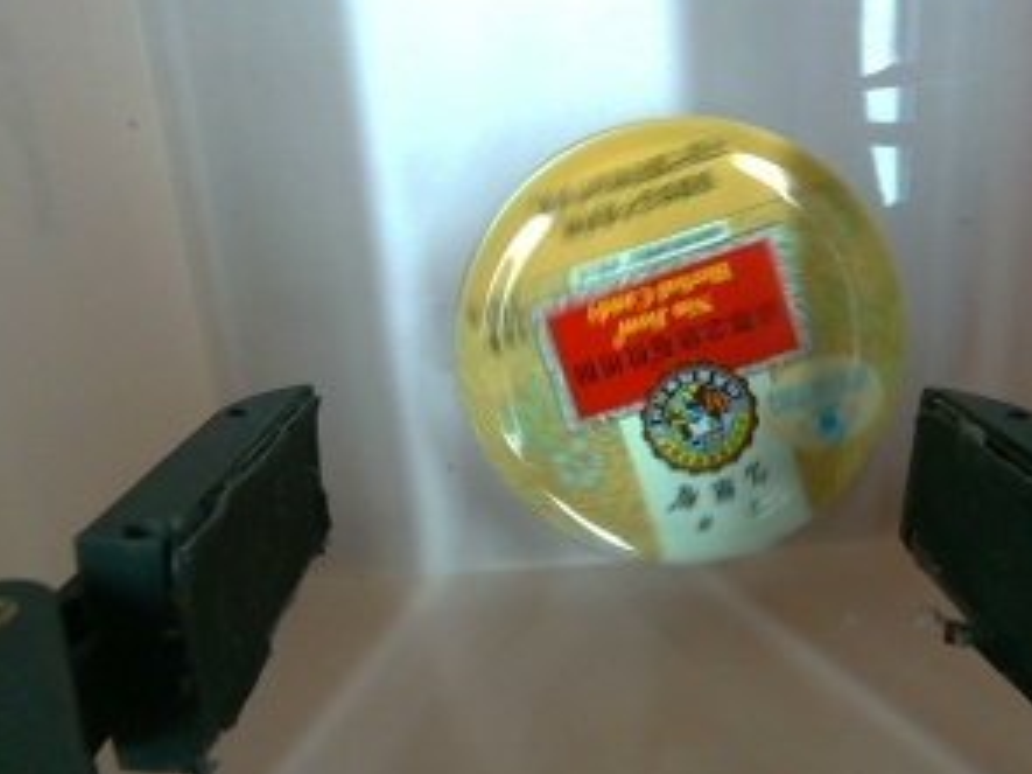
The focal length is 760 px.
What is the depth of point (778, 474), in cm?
12.5
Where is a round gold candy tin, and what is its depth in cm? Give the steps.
Position in the image: (683, 309)
Edge pixels: (456, 341), (900, 341)
Span in pixels = 900 - 456 = 444 px
Physical span ~ 7.0 cm
Depth = focal length * physical span / span in pixels = 760 * 7.0 / 444 = 12.0 cm
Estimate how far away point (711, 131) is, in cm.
11.1
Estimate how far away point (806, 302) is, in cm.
11.8
